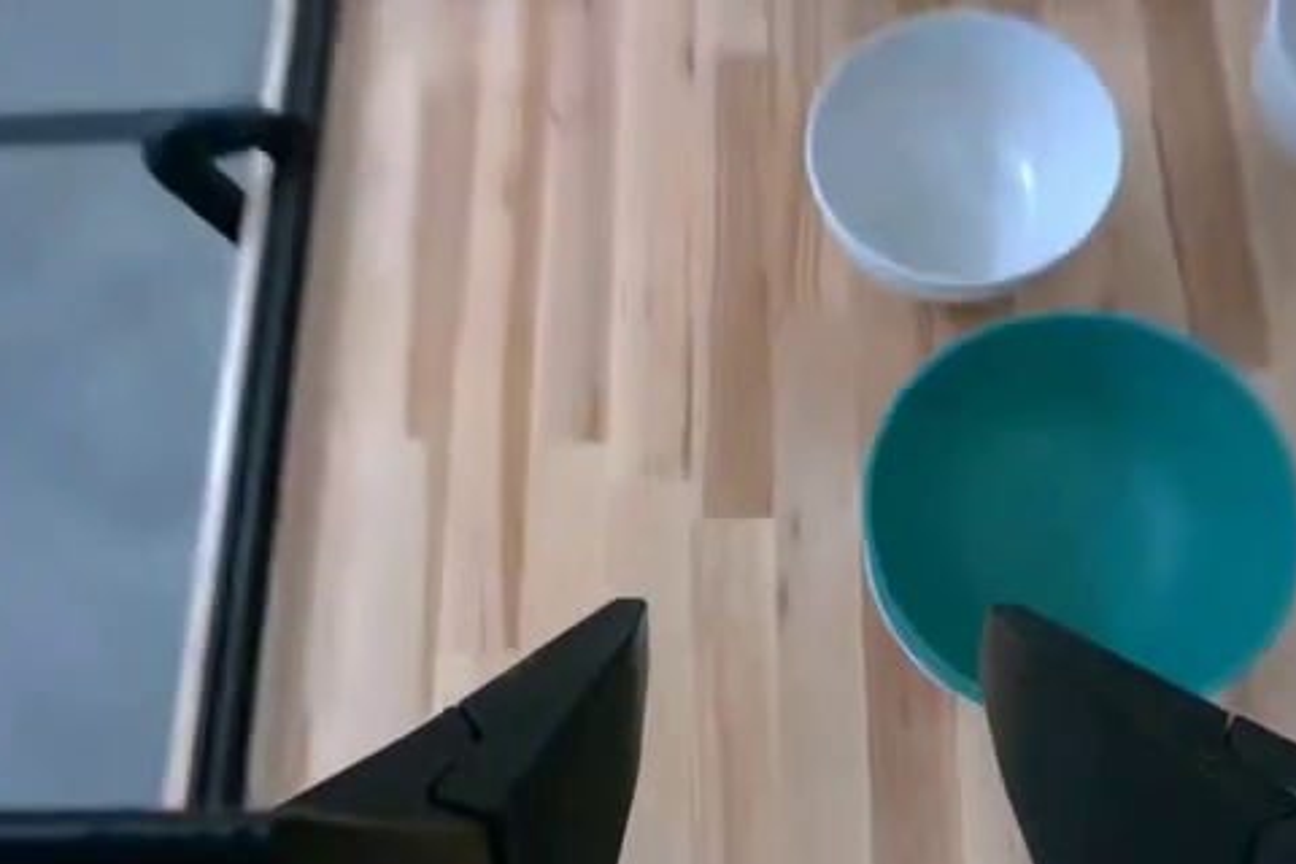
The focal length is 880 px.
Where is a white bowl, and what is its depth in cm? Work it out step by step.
Location: (965, 139)
Opposite edges: (826, 220), (1101, 82)
Size in the image = sqrt((1101 - 826)^2 + (220 - 82)^2) = 308 px
True size: about 15.1 cm
Distance from the camera = focal length * true size / size in the image = 880 * 15.1 / 308 = 43.1 cm
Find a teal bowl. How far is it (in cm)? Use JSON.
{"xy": [1084, 484], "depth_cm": 38.9}
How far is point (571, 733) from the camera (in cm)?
7.5
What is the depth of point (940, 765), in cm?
43.0
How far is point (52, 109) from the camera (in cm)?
167.5
